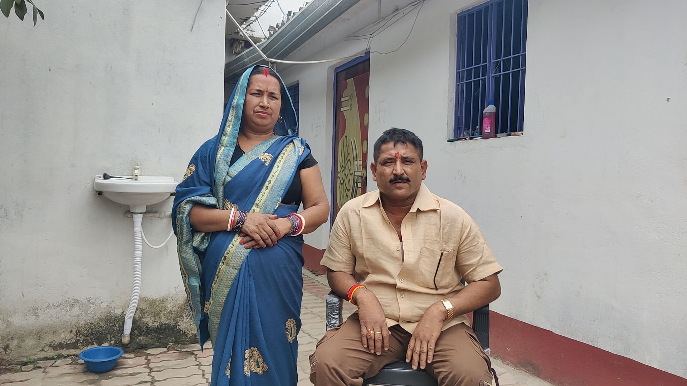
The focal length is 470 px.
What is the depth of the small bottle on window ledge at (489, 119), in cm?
377.7
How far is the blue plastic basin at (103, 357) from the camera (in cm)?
328.7
